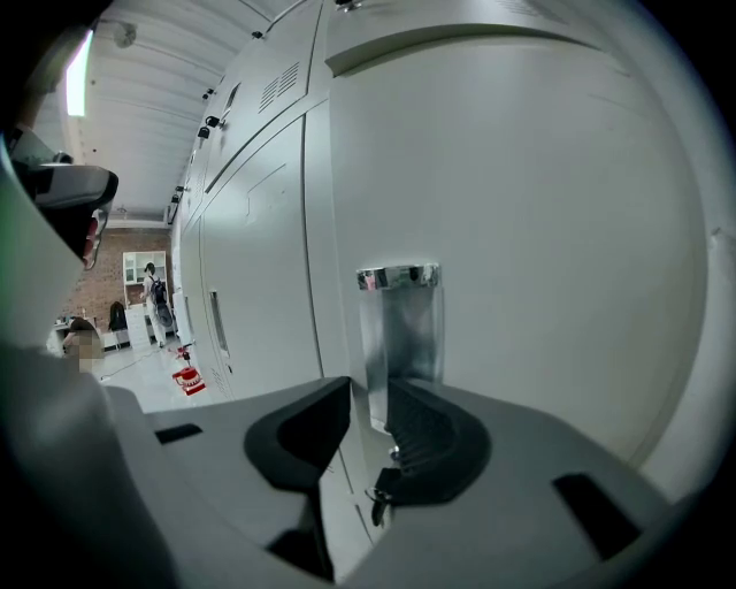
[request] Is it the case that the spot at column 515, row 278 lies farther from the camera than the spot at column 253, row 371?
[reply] no
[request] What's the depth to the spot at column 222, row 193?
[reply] about 17.8 cm
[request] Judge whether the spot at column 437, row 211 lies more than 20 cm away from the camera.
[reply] no
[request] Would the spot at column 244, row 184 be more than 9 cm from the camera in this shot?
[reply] yes
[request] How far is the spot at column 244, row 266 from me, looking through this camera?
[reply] about 15.8 cm
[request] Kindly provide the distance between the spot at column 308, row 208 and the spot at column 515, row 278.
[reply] about 12.8 cm
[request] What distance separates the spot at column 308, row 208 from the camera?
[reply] about 11.1 cm
